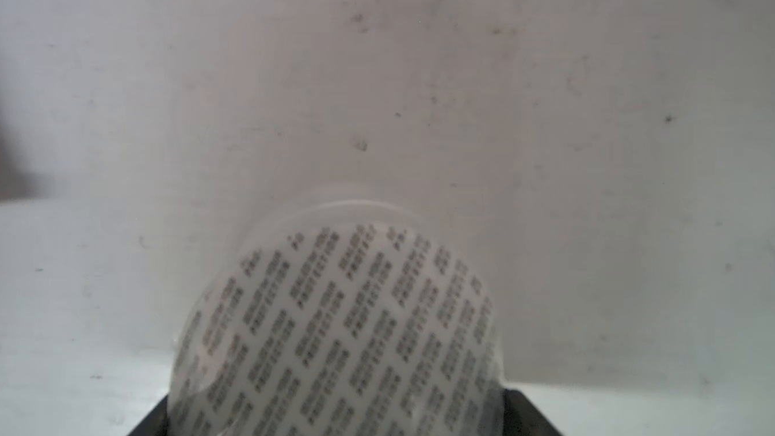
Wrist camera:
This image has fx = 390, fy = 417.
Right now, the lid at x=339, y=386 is 2.7cm from the gripper tips.
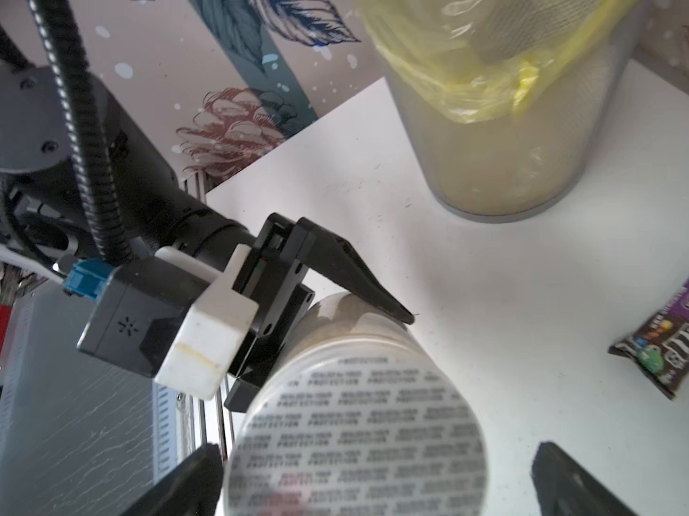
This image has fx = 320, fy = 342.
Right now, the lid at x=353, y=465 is 0.9cm from the gripper tips.
